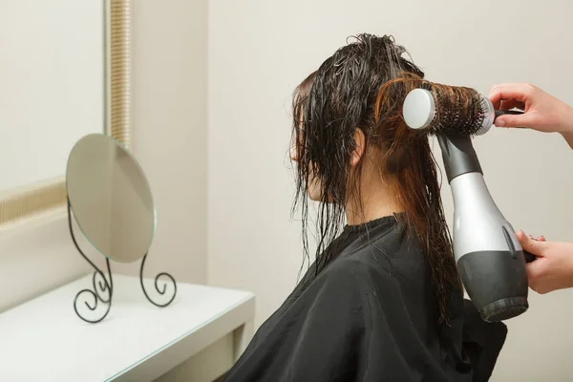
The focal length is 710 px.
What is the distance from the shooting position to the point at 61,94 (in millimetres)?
1812

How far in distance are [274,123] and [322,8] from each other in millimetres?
417

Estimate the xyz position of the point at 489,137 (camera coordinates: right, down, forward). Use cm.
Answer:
(63, -16, 219)

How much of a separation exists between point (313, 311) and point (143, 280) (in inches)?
37.4

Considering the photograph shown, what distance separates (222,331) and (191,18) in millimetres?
1157

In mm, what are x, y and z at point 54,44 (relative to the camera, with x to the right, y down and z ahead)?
(-576, -365, 1765)

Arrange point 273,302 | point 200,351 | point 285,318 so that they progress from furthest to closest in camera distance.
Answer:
point 273,302 → point 200,351 → point 285,318

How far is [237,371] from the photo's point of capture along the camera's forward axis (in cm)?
124

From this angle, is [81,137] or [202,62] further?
[202,62]

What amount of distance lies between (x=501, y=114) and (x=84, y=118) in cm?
119

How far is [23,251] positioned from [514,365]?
1.53m

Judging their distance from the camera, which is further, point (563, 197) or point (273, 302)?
point (273, 302)

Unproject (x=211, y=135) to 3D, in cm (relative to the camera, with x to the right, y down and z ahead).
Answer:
(-27, -20, 257)

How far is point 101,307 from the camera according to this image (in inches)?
71.1

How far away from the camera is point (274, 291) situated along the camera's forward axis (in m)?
2.55

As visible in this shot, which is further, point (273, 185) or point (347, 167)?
point (273, 185)

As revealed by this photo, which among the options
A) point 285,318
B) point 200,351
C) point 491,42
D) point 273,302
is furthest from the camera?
point 273,302

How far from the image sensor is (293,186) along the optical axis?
96.0 inches

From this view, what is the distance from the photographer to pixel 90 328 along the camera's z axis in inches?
65.4

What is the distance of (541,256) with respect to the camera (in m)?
1.03

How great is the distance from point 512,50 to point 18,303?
5.14ft

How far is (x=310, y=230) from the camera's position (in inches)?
95.8

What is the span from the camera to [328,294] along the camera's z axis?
1148 mm
